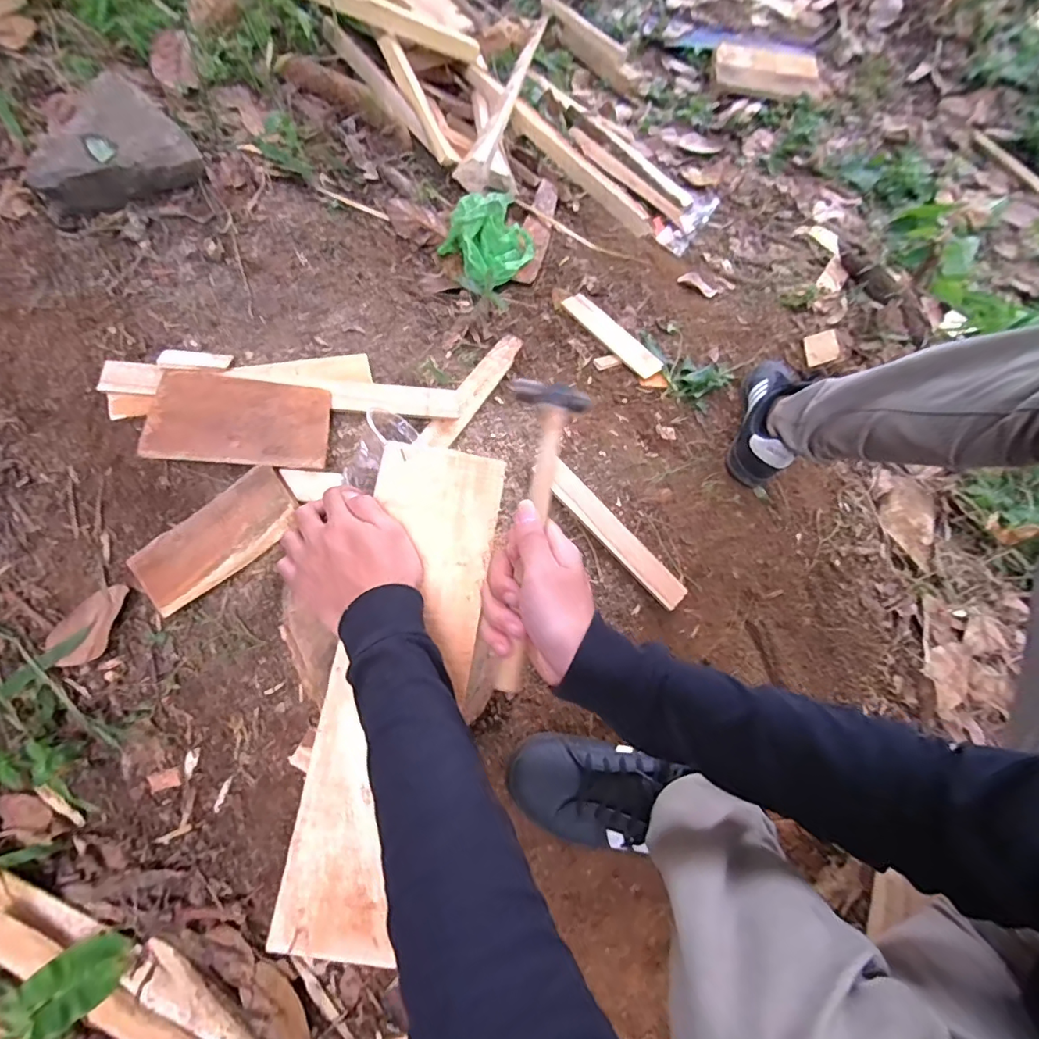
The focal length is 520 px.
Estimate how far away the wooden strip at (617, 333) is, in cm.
87.8
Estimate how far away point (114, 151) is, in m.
0.567
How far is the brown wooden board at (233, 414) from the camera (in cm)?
59.1
